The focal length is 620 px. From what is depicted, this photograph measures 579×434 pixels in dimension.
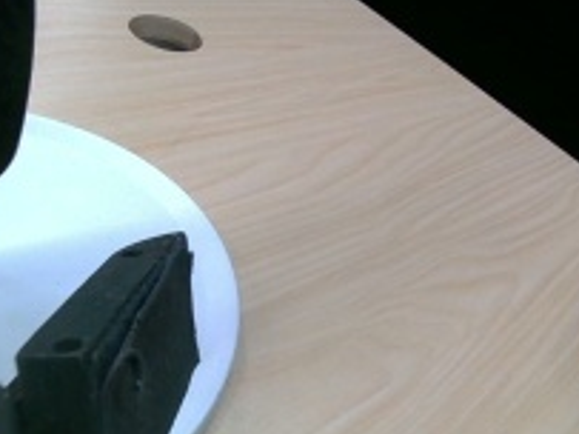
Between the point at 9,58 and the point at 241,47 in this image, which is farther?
the point at 241,47

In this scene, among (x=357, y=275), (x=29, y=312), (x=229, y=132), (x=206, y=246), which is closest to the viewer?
(x=29, y=312)

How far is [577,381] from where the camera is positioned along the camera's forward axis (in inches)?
11.45

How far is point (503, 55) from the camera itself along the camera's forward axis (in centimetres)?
118.3

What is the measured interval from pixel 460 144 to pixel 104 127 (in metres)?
0.25

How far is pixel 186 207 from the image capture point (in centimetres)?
28.2

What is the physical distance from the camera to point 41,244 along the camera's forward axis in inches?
9.49

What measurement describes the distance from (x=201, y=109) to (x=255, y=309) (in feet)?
0.49

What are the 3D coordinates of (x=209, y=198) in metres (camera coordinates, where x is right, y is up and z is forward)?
(-0.039, 0.009, 0.308)

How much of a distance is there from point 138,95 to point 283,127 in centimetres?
8.6

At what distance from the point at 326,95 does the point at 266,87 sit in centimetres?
4.5

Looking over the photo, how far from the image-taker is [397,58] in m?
0.53

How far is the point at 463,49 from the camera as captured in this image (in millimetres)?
1253

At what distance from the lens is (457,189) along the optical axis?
0.39 m

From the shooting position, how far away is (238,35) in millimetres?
457

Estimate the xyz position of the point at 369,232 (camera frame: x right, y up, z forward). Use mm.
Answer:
(43, -8, 329)

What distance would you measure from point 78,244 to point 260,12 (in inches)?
12.44

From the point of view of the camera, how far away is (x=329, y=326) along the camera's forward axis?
26.9 centimetres

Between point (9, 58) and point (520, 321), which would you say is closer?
point (9, 58)

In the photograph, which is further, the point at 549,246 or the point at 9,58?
the point at 549,246

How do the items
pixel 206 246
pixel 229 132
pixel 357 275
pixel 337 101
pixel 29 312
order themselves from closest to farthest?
pixel 29 312, pixel 206 246, pixel 357 275, pixel 229 132, pixel 337 101

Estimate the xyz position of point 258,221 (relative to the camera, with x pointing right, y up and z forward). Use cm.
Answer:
(-1.5, -0.2, 30.7)

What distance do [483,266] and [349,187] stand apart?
8.8cm
